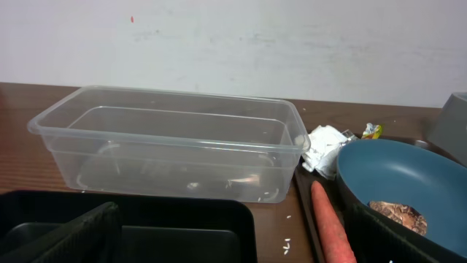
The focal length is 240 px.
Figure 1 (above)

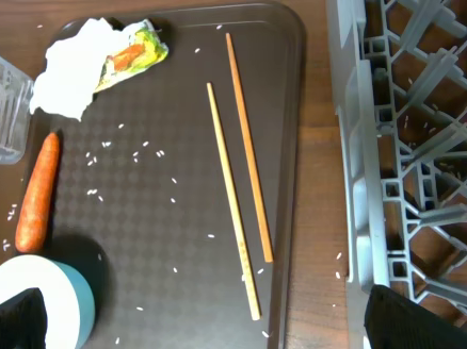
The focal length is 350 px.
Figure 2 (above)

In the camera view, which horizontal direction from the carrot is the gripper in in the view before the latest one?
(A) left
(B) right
A
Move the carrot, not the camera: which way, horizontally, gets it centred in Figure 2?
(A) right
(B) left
A
